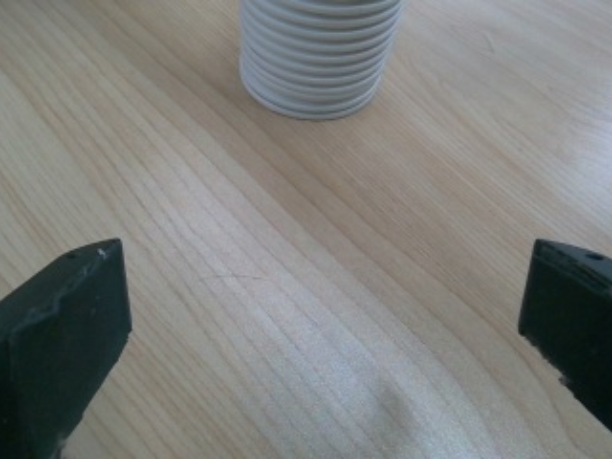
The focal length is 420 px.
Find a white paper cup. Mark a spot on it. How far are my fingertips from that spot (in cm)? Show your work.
Where the fingertips would meet: at (319, 253), depth ≈ 11.2 cm
White paper cup: at (316, 43), depth ≈ 16.6 cm
Forward = object depth - fingertip depth = 16.6 - 11.2 = 5.4 cm
Right of the fingertips ≈ 0.3 cm
Down from the fingertips ≈ -8.1 cm
Total distance = √(forward² + right² + down²) = √(5.4² + 0.3² + (-8.1)²) = 9.7 cm
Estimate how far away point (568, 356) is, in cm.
7.7
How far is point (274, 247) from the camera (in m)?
0.161
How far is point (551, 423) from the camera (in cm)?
13.4
